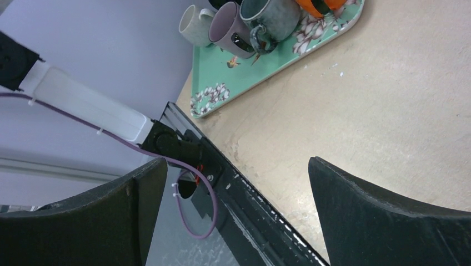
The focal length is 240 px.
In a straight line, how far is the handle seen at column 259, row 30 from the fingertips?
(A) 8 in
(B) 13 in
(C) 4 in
(B)

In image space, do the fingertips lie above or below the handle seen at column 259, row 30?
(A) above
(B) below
(B)

